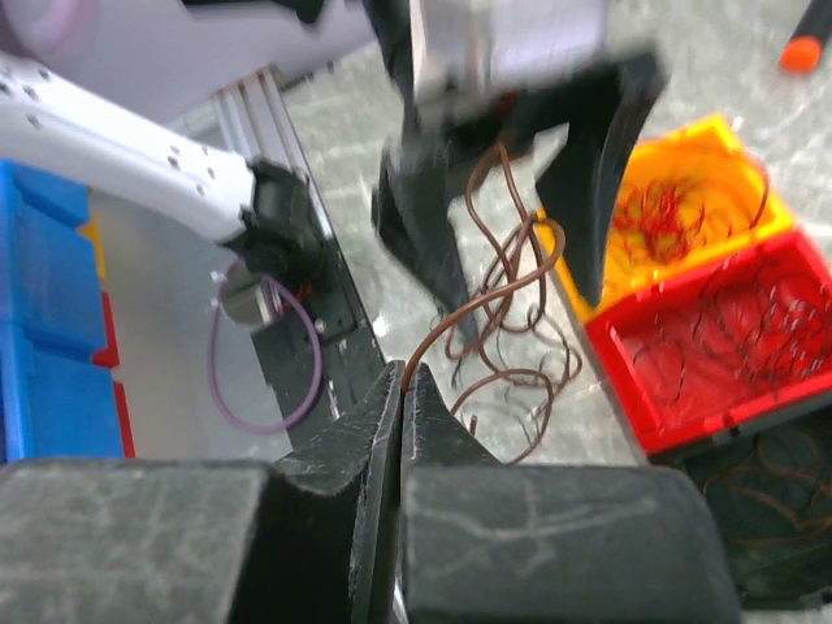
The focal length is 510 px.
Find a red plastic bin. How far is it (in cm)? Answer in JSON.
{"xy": [718, 354], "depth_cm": 45.4}
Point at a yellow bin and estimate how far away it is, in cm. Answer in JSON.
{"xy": [700, 152], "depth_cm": 45.1}
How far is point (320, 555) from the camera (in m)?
0.050
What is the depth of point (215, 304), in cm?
58.2
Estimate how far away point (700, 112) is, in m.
0.535
